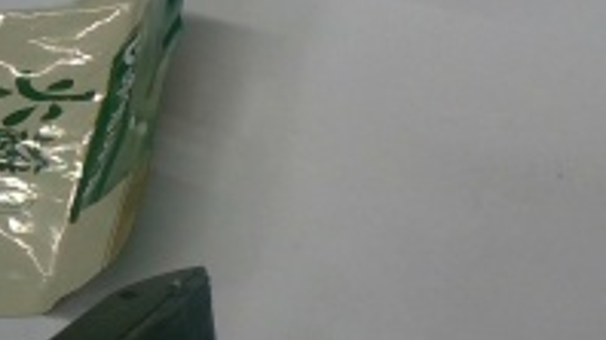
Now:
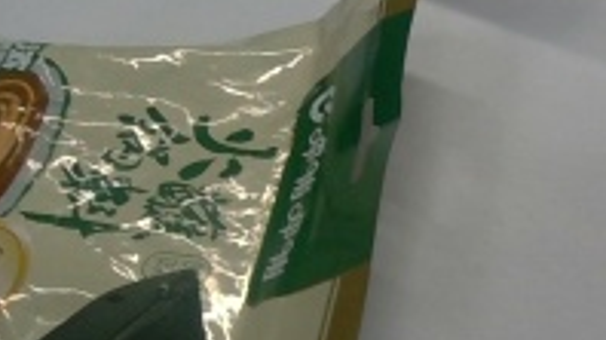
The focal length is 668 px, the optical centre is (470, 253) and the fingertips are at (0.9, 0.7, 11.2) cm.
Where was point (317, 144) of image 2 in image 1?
[128, 81]
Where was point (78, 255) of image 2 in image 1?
out of view
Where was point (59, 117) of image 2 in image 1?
out of view
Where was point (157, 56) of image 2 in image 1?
out of view
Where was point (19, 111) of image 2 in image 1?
out of view
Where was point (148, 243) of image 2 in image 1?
out of view
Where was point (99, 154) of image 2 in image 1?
out of view
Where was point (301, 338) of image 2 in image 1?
[102, 227]
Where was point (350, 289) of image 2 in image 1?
[134, 181]
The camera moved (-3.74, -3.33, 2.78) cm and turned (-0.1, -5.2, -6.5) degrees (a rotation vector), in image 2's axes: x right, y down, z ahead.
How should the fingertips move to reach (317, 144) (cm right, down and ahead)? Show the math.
Same point in image 1: (128, 81)
Lens distortion: small
Corrected for the turn = (128, 81) rotated by (0.1, 5.2, 6.5) degrees = (222, 54)
Shift in x = 222 - 317 = -95 px
Pixels from centre = 222 - 470 = -248 px
Depth = (focal length · move right - pixels from centre · move ahead) / shift = (668 · (-3.74) - (-248) · 2.78) / (-95) = (-2498.32 - (-689.44)) / (-95) = -1808.88 / (-95) = 19.0 cm
Right of the camera = (x - centre x) · depth / focal length = (317 - 470) · 19.0 / 668 = -4.4 cm
Down from the camera = (y - centre y) · depth / focal length = (144 - 253) · 19.0 / 668 = -3.1 cm
Offset = (right, down, depth) - fingertips = (-4.4, -3.1, 19.0) - (0.9, 0.7, 11.2) = (-5.3, -3.8, 7.8) cm
Would the fingertips close on that exact spot? no
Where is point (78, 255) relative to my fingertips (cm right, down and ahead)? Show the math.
Same point in image 1: out of view, so can't triangulate
Estimated depth ≈ 17.2 cm
Right of the camera = (x - centre x) · depth / focal length = (78 - 470) · 17.2 / 668 = -10.1 cm
Down from the camera = (y - centre y) · depth / focal length = (255 - 253) · 17.2 / 668 = 0.1 cm
Offset = (right, down, depth) - fingertips = (-10.1, 0.1, 17.2) - (0.9, 0.7, 11.2) = (-11.0, -0.6, 6.0) cm
Would the fingertips close on that exact spot? no
